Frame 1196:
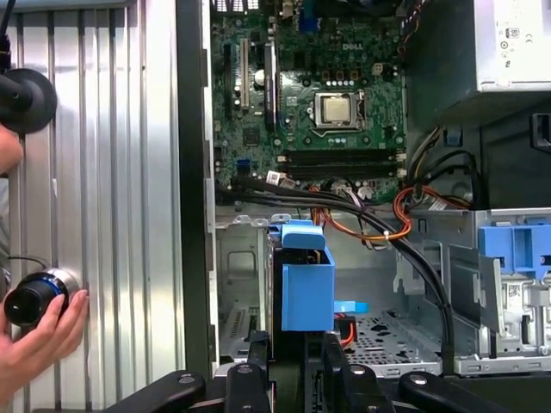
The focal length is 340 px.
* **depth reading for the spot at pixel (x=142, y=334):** 44.4 cm.
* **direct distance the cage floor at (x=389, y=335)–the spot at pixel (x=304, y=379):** 27.8 cm.
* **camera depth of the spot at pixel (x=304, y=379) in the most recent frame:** 13.4 cm.
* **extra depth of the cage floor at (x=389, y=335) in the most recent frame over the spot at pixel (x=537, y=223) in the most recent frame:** 8.4 cm.
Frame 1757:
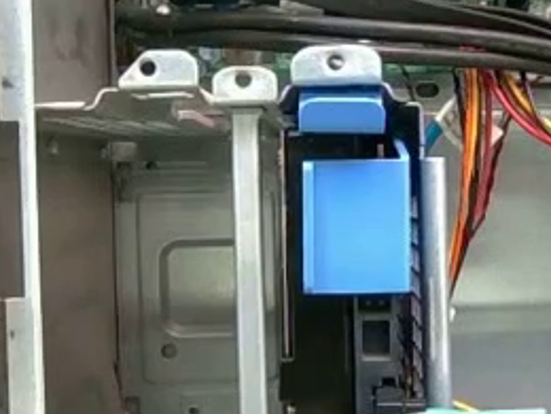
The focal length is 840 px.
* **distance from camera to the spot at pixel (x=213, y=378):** 31.8 cm.
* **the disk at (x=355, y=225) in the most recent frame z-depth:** 16.1 cm.
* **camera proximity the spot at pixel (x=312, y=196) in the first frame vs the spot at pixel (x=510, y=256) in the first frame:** The spot at pixel (x=510, y=256) in the first frame.
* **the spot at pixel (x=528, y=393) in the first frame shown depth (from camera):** 28.5 cm.
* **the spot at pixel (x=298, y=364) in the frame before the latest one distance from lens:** 13.5 cm.
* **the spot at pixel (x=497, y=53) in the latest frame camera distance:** 23.4 cm.
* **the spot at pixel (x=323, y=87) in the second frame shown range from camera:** 16.3 cm.
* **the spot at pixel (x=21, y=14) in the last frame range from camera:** 15.4 cm.
